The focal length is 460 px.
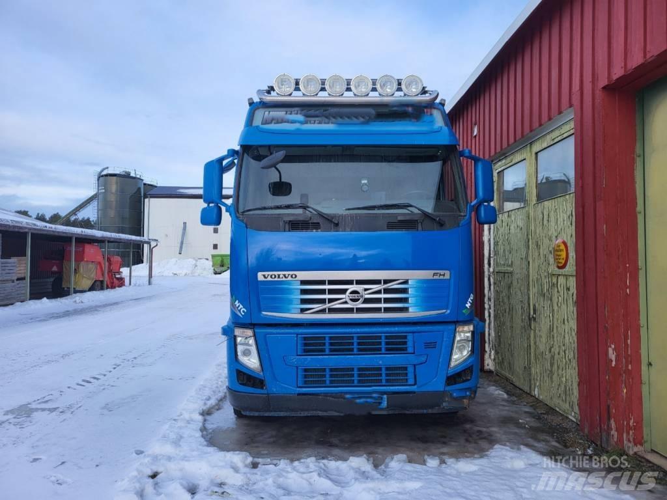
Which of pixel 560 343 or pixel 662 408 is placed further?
pixel 560 343

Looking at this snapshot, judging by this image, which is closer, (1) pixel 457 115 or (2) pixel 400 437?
(2) pixel 400 437

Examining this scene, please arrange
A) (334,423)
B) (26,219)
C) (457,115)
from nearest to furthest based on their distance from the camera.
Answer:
1. (334,423)
2. (457,115)
3. (26,219)

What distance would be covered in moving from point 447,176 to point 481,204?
54 cm

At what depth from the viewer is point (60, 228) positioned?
16.8 meters

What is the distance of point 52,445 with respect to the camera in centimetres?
396

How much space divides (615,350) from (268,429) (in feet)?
10.4

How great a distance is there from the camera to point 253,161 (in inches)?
164

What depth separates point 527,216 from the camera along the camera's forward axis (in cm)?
563

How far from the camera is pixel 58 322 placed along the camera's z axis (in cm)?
1154

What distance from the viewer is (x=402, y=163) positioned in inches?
165

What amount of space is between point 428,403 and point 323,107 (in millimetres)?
2918

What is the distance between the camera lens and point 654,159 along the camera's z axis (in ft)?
12.0

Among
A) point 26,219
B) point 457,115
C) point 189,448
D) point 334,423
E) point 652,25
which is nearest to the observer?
point 652,25

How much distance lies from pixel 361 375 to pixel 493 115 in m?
4.32

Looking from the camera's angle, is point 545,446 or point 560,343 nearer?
point 545,446

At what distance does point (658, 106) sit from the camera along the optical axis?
3.61 metres

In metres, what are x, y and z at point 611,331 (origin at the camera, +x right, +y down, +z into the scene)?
(2.28, 0.66, 3.78)

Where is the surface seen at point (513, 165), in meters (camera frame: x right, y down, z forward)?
(2.39, -1.12, 6.11)

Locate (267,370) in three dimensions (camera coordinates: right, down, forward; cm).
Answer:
(-55, 100, 383)

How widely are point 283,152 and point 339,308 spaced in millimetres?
1476

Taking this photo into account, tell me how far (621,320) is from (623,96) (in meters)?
1.87

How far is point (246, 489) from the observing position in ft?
10.5
